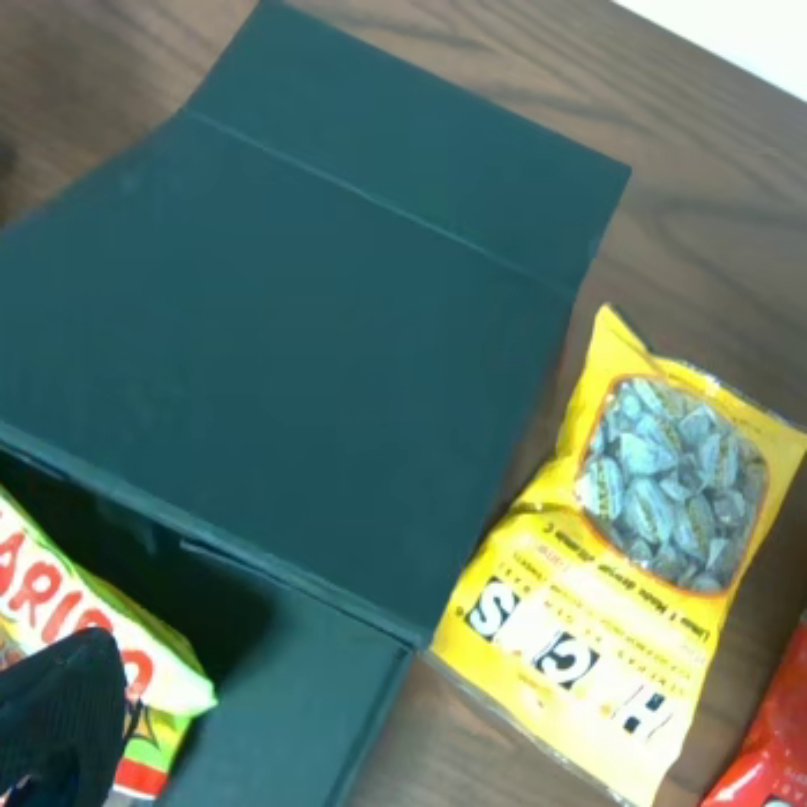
Q: Spin the picture a full turn in its own plane. Which side of the yellow sweet packet at pixel x=589, y=607 is the lid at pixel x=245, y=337 on then, right or left?
A: Left
Q: Which of the yellow sweet packet at pixel x=589, y=607 or the lid does not have the other one to its left, from the camera's view?
A: The lid
